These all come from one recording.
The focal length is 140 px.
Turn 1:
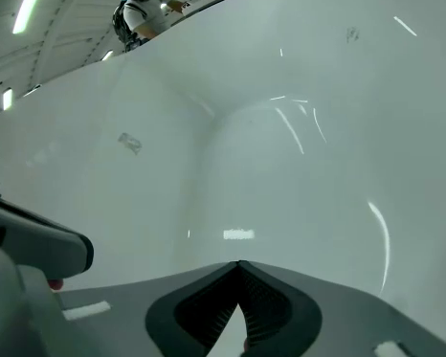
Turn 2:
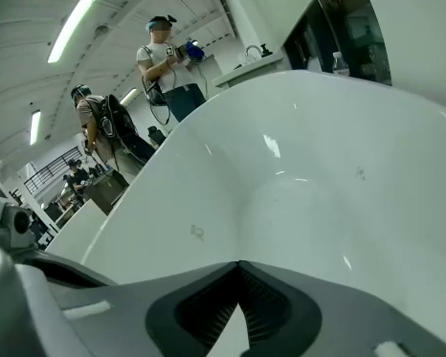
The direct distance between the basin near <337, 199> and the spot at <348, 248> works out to 18.5 centimeters.
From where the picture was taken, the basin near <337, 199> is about 42.4 centimeters away.
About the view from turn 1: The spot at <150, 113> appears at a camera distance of 41.7 centimeters.
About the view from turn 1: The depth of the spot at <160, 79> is 51.9 centimeters.
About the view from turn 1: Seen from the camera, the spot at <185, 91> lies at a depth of 60.6 centimeters.
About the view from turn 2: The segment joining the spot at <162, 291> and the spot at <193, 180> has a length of 54.2 centimeters.
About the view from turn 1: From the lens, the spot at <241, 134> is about 51.0 centimeters away.
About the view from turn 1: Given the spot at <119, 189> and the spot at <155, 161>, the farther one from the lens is the spot at <155, 161>.
